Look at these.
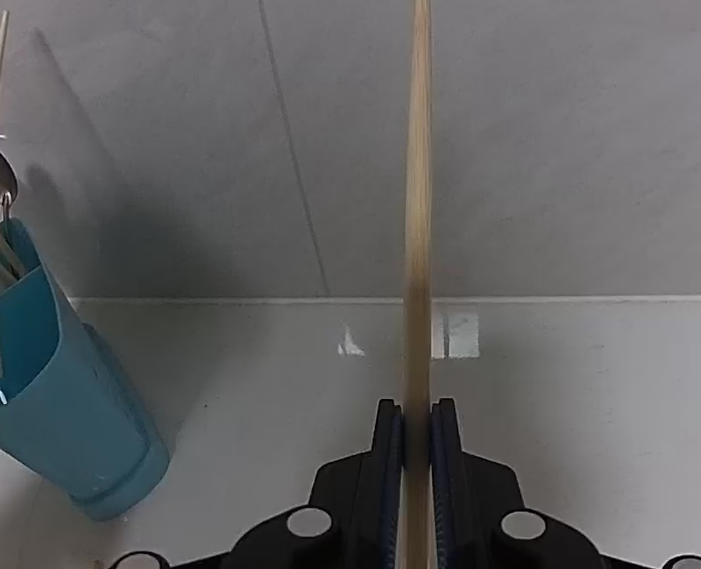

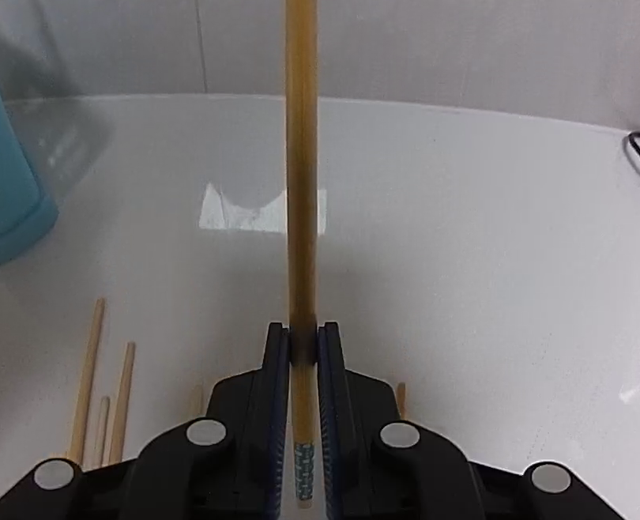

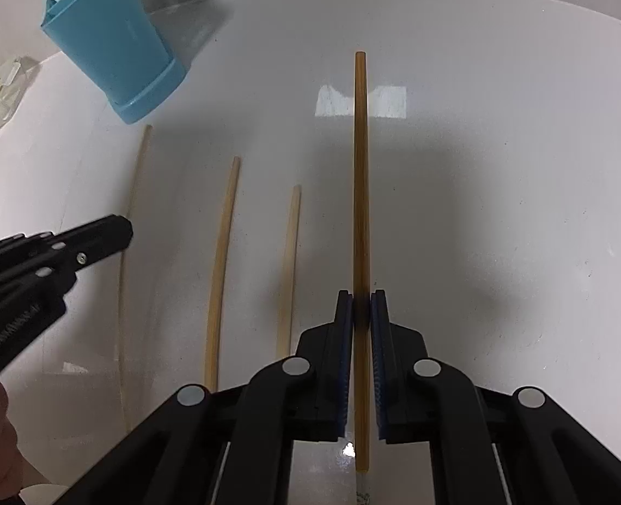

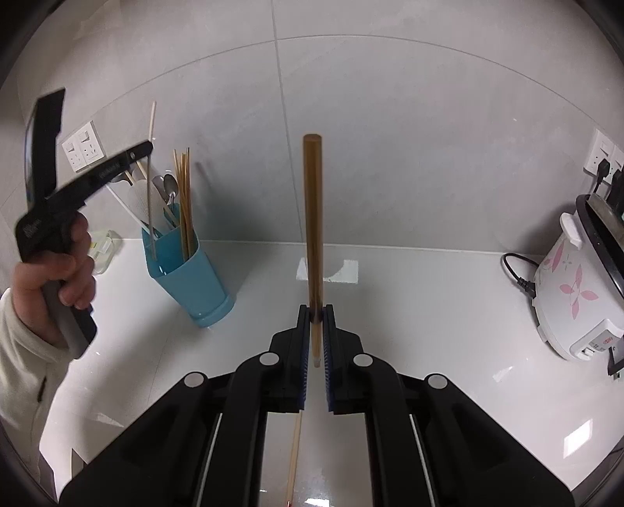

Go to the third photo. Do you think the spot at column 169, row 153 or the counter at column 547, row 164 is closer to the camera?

The counter at column 547, row 164

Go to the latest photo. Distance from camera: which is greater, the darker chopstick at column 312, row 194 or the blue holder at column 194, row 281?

The blue holder

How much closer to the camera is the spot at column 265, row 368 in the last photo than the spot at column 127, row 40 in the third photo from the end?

0.279 m

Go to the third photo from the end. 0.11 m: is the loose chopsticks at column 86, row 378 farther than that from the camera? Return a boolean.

True

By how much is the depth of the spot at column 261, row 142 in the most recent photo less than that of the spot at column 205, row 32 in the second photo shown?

0.047 m

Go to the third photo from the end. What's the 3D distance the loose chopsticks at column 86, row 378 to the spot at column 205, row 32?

0.271 m

